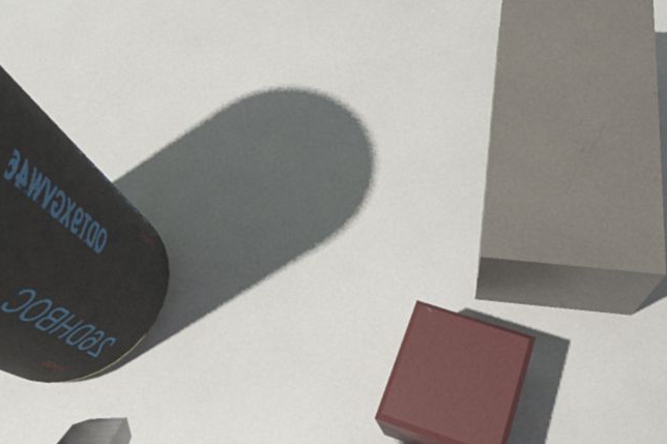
What left/right and up/down correction puts the block at (573, 151) dead ahead of the jaws? -> right by 36 millimetres / up by 12 millimetres
Camera distance of the block at (573, 151)? -> 160 millimetres
How close are the fingertips to the block at (456, 386), distance-wise? -> 51 millimetres
Relative to the claw's center line in the wrist camera, how far up or down is the spot at (581, 113)? -> up by 20 millimetres
From the wrist camera, does the spot at (581, 113) show up left or right of the gripper? -> right
Lateral offset, tool tip to the spot at (55, 269)? -> left by 78 millimetres
What forward advance puts the fingertips level with the spot at (55, 269)? -> 49 millimetres
